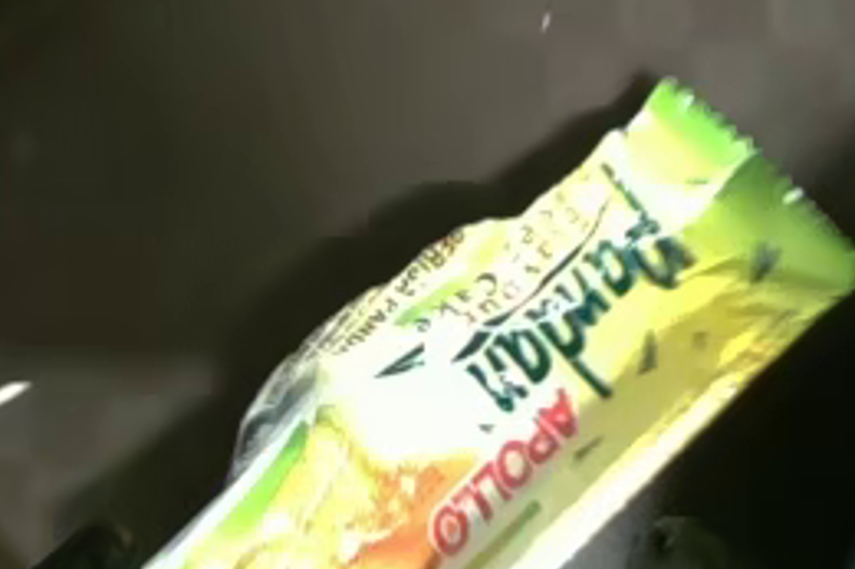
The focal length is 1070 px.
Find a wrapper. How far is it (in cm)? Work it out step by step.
Pixel: (468, 422)
Opposite edges: (328, 324), (564, 563)
Apparent size = √((564 - 328)² + (563 - 324)²) = 336 px
Physical size ≈ 5.3 cm
Distance = focal length × physical size / apparent size = 1070 × 5.3 / 336 = 16.9 cm
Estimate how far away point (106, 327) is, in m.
0.186
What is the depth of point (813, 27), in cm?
18.4
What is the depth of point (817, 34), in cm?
18.4
